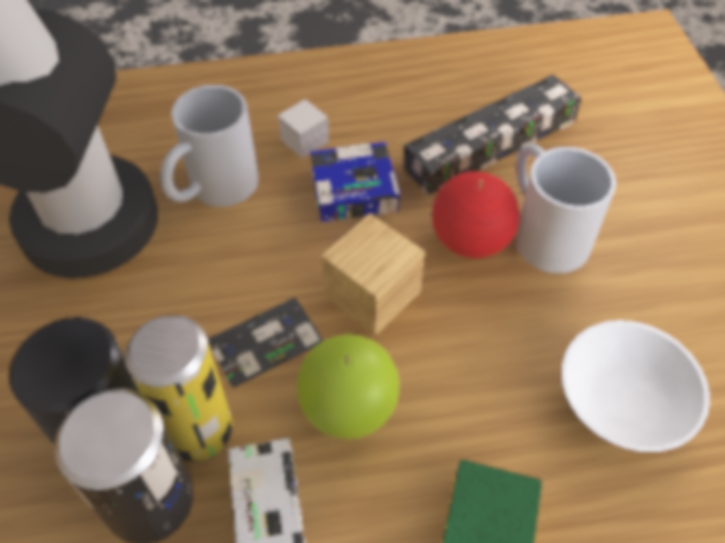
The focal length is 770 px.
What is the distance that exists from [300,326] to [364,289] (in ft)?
0.26

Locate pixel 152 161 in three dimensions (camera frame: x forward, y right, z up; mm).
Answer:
(786, -214, 113)

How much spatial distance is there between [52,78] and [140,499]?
31.0 cm

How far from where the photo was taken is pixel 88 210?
0.67m

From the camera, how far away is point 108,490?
1.552 ft

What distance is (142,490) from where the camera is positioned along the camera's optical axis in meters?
0.49

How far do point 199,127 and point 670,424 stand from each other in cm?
49.3

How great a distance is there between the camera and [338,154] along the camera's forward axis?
75.3 cm

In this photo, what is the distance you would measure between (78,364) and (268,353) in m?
0.17

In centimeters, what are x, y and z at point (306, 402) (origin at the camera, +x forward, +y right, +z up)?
(57.5, -4.1, -9.7)

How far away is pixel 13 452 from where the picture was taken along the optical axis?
0.61 metres

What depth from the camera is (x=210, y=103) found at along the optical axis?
2.380 ft

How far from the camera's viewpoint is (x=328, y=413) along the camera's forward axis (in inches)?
22.29

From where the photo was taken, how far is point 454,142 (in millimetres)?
752

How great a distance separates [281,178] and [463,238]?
0.684ft

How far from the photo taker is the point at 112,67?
63.3cm

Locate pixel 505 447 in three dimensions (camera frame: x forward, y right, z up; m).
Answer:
(0.609, 0.112, -0.137)
